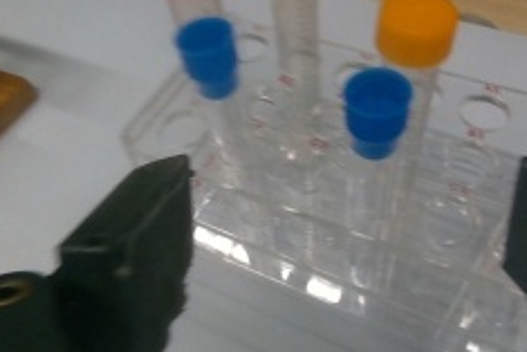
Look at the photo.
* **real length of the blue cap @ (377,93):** 0.022 m
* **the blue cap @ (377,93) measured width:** 0.014 m
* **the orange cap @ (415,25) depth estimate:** 0.122 m
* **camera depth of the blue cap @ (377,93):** 0.115 m
